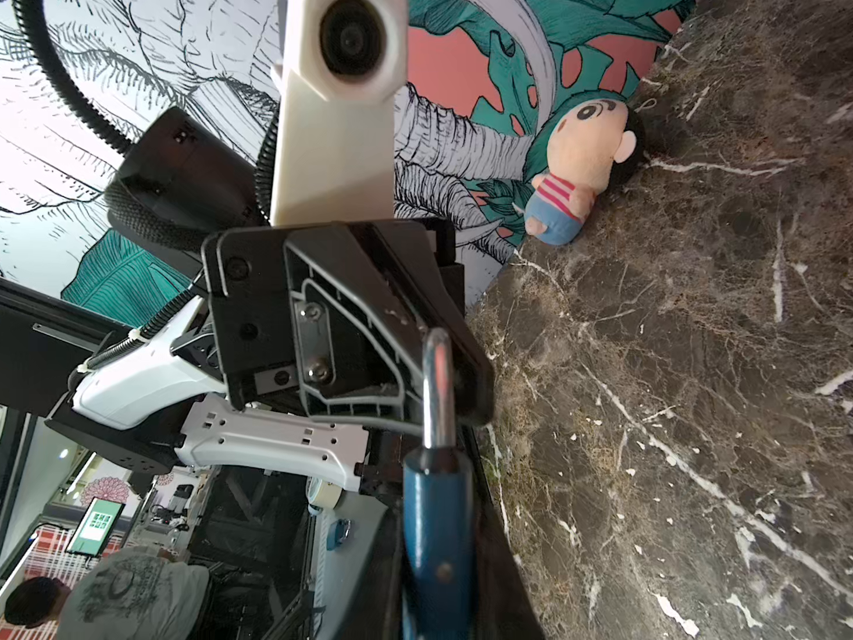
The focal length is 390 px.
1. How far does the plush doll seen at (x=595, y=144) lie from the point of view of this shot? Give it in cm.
44.7 cm.
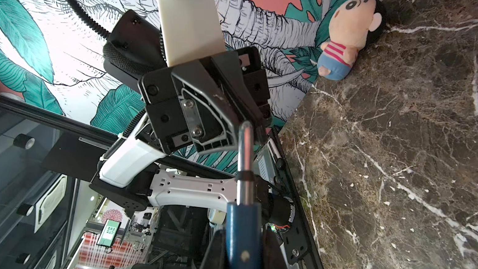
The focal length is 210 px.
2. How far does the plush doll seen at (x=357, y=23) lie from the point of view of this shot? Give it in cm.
42.6 cm.
